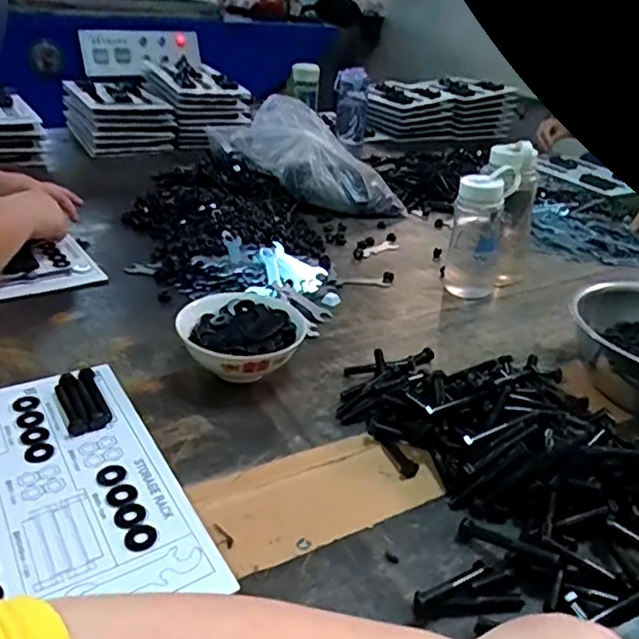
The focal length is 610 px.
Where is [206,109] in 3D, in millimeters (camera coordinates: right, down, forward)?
(-293, -544, 1580)

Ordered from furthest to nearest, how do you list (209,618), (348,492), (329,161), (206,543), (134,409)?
1. (329,161)
2. (134,409)
3. (348,492)
4. (206,543)
5. (209,618)

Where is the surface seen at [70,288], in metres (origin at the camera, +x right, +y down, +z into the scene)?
(-0.351, -0.044, 0.860)

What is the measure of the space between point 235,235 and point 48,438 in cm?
46.2

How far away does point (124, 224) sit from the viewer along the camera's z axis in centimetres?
113.3

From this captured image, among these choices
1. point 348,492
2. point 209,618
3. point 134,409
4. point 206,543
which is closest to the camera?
point 209,618

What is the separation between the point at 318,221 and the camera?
1.16 m

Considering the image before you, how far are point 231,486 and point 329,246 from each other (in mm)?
599

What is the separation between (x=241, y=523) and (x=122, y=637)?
28.8cm

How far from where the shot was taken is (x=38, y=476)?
52.5 cm

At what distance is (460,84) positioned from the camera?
2.08 metres

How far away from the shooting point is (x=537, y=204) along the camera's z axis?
123.0 cm

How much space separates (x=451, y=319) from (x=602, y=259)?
0.40 metres

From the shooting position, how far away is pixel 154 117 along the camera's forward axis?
152.7cm

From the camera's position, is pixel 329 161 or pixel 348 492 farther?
pixel 329 161

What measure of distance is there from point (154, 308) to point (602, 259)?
770 millimetres

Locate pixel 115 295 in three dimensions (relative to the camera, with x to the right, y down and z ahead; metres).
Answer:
(-0.290, -0.034, 0.868)

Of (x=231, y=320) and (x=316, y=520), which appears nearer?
(x=316, y=520)

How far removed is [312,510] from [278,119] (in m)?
1.02

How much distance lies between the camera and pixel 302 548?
1.586 ft

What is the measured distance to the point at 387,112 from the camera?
1.84 m

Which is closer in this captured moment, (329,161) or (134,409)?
(134,409)

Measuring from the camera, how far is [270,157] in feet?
4.33
